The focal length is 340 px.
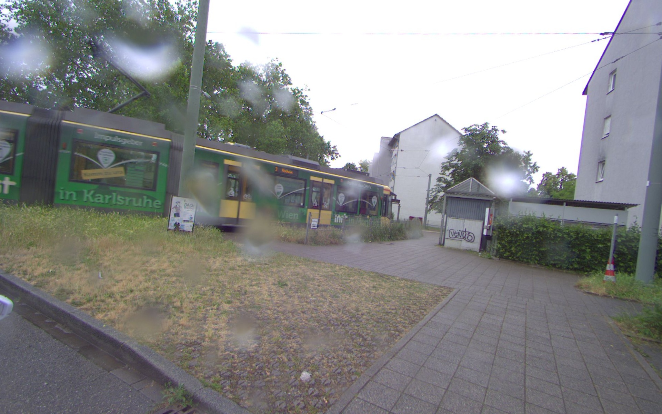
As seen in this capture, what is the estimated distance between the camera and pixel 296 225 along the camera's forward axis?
14.2 metres

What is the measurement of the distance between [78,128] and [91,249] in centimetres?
568

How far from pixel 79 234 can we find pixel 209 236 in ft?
10.3

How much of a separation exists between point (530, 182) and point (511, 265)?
63.4m

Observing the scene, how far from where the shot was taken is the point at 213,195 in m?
12.6

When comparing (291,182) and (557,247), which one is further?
(291,182)

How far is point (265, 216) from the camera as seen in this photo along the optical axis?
557 inches

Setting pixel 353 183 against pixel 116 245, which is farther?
pixel 353 183

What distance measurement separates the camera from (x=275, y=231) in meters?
12.7

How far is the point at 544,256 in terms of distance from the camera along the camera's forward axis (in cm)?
1182

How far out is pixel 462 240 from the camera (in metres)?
15.7

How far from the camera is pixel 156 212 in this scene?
11387 mm

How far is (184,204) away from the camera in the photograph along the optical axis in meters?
9.07

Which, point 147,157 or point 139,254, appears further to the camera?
point 147,157

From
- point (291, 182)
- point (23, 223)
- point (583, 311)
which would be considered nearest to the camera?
point (583, 311)

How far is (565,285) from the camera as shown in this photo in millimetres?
8853

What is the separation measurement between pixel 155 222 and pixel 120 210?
6.83 feet

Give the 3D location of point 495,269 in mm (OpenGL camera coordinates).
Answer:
(4893, -1552, -10229)

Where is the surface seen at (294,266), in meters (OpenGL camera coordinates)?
(-0.86, -1.09, -7.68)

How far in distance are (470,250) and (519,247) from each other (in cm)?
327

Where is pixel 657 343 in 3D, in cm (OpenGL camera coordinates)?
(472, -178, -494)

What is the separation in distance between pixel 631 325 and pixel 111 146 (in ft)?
43.9

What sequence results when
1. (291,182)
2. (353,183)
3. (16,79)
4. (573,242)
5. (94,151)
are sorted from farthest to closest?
(16,79), (353,183), (291,182), (573,242), (94,151)
